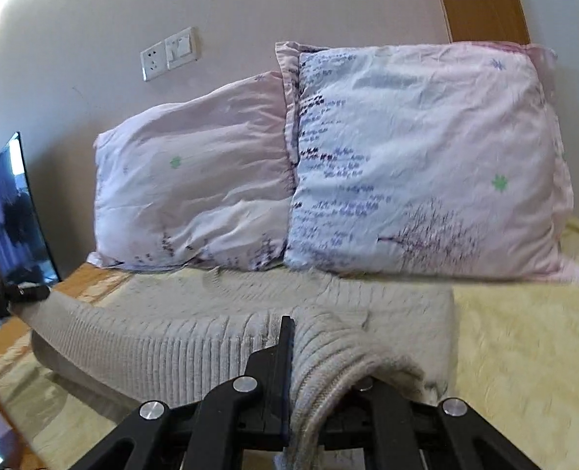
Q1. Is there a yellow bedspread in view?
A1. Yep

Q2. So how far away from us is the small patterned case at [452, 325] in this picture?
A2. I'd need a view that shows the small patterned case, and this one doesn't.

